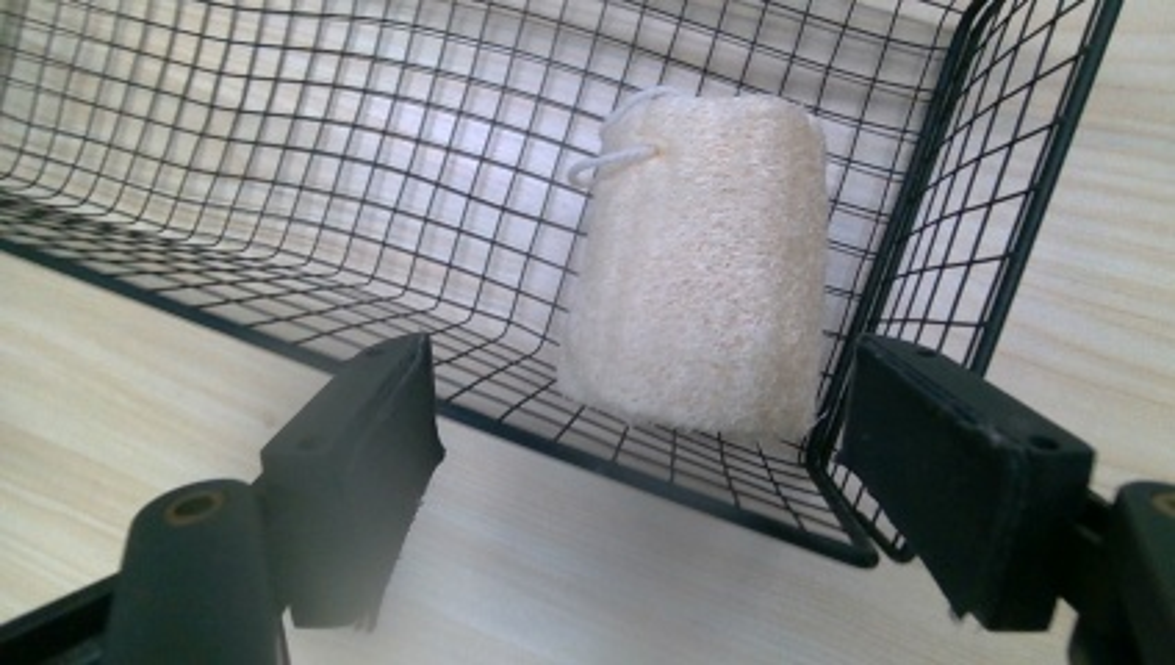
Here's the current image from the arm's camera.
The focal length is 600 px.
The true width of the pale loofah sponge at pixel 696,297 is 5.8 cm.
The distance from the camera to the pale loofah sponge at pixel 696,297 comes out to 13.3 cm.
